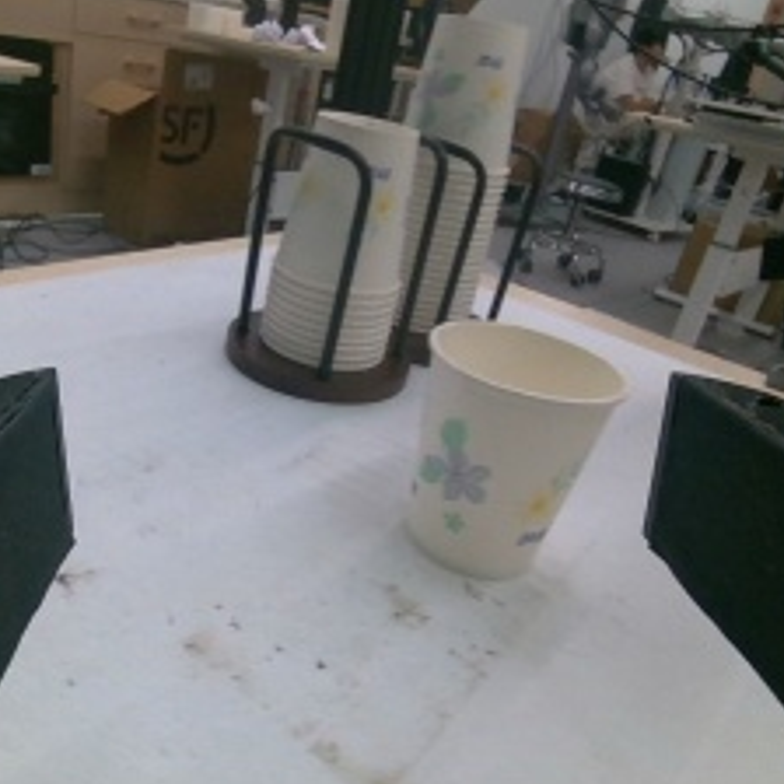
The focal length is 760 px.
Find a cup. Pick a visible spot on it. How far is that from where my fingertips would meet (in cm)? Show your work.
Where the fingertips would meet: pixel (355, 456), depth ≈ 11.4 cm
Cup: pixel (502, 446), depth ≈ 25.8 cm
Ahead = object depth − fingertip depth = 25.8 − 11.4 = 14.4 cm
Right of the fingertips ≈ 6.2 cm
Down from the fingertips ≈ 0.6 cm
Total distance = √(ahead² + right² + down²) = √(14.4² + 6.2² + 0.6²) = 15.7 cm
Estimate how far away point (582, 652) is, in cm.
26.2
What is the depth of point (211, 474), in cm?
32.3
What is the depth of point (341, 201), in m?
0.373
